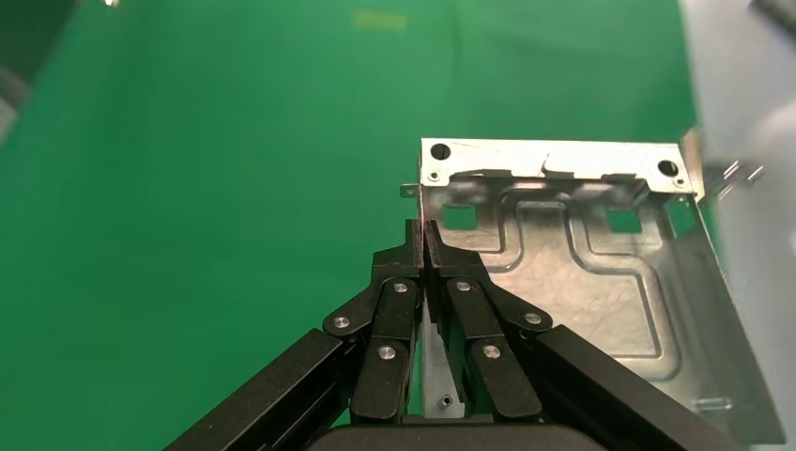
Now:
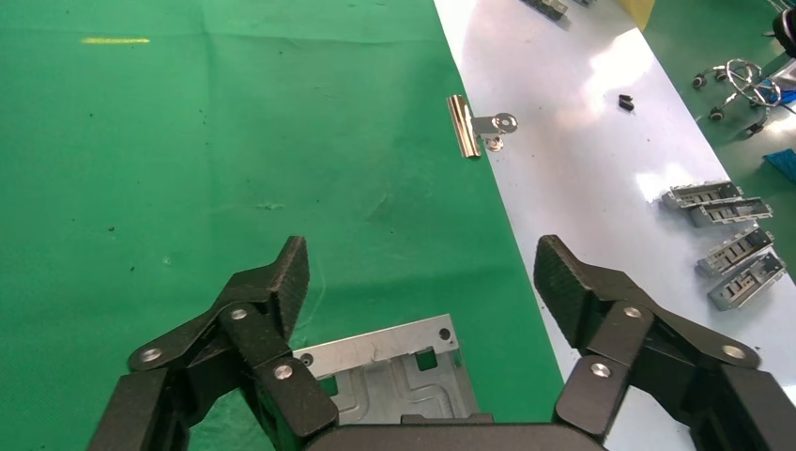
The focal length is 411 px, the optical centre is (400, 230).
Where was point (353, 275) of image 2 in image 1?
hidden
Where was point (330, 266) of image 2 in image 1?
hidden
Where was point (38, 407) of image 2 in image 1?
[280, 330]
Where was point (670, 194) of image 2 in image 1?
out of view
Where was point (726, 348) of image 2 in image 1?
on the gripper
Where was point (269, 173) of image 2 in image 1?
hidden
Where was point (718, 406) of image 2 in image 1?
on the gripper
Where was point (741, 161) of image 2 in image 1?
out of view
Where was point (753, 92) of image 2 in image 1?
out of view
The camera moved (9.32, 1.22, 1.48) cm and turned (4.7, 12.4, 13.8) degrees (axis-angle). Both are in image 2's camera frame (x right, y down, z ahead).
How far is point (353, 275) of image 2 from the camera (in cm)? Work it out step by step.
Match in image 1: hidden, so can't triangulate
Depth ≈ 31.7 cm
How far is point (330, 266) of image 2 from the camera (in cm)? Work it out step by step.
Match in image 1: hidden, so can't triangulate
Depth ≈ 31.6 cm
